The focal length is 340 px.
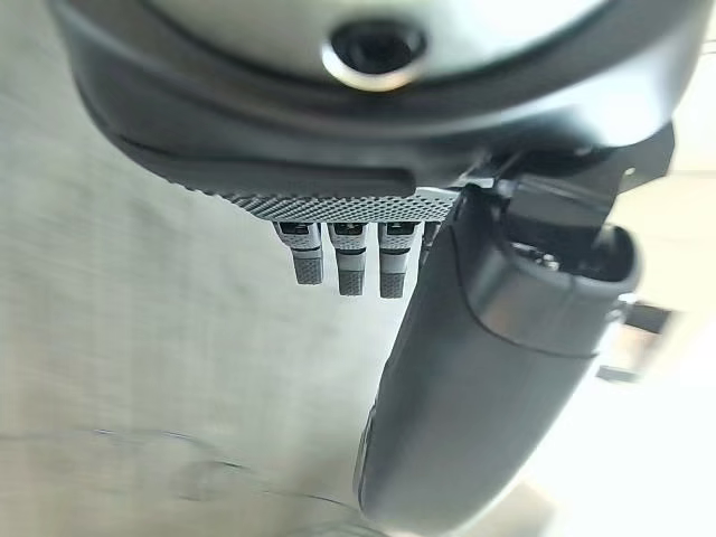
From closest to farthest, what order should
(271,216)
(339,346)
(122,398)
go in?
(271,216) < (122,398) < (339,346)

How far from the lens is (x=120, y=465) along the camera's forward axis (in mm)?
677

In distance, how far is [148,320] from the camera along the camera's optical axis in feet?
2.044

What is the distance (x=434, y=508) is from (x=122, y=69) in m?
0.105

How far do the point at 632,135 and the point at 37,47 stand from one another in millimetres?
654

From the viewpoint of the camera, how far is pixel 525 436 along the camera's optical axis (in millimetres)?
66

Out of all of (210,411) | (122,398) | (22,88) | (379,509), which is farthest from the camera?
(210,411)

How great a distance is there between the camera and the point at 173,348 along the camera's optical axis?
0.674 m

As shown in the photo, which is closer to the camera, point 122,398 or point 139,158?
point 139,158

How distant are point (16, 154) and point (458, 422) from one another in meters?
0.645

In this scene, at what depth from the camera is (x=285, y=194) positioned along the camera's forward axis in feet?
0.245

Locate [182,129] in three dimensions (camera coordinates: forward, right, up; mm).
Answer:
(53, -30, 24)

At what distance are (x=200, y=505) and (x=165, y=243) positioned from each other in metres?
0.700

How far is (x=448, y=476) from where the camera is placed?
2.99 inches

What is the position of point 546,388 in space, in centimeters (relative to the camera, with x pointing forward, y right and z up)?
(6.0, 3.1, -1.9)

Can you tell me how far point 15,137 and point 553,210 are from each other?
0.649 m

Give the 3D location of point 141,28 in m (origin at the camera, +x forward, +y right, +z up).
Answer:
(0.043, -0.030, 0.033)

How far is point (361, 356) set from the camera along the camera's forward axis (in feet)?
3.785

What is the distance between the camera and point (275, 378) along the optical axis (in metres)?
0.902

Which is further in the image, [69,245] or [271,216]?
[69,245]

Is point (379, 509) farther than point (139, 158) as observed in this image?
Yes

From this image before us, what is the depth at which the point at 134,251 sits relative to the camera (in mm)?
572

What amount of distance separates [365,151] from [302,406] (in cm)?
106.8
